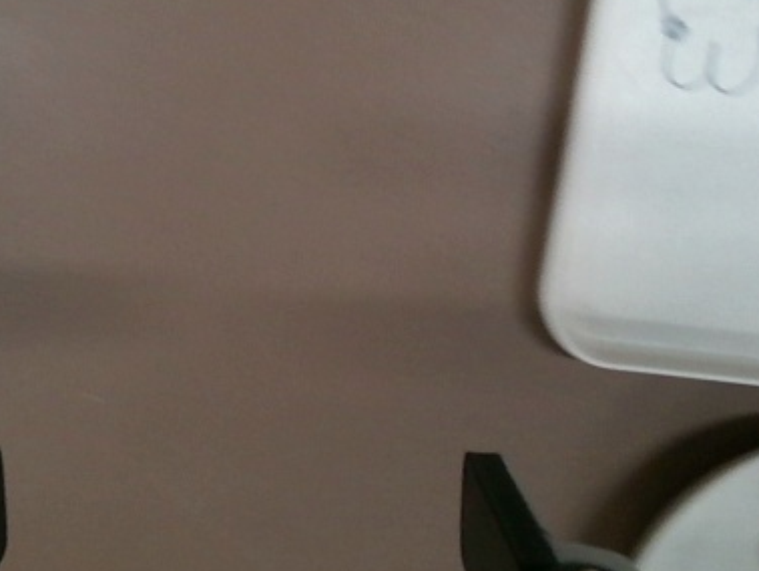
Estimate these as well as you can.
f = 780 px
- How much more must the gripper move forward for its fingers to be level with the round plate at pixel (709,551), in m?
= 0.177
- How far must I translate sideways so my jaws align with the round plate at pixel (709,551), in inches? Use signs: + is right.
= +8.1
